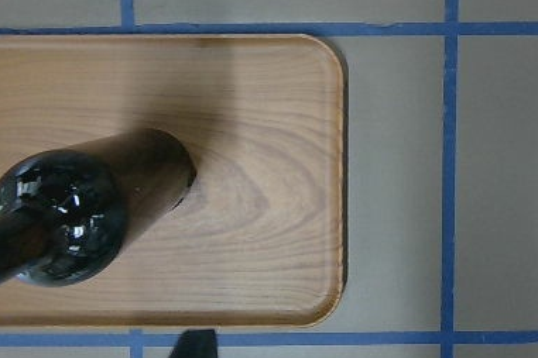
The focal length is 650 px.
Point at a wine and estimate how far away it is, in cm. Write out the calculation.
Location: (55, 216)
Edges: (31, 156), (63, 285)
Span in the image = √((63 - 31)² + (285 - 156)²) = 133 px
True span ≈ 7.0 cm
Distance = focal length × true span / span in the image = 650 × 7.0 / 133 = 34.2 cm
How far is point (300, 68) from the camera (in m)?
0.494
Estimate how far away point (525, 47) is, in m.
0.494
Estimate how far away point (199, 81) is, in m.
0.496
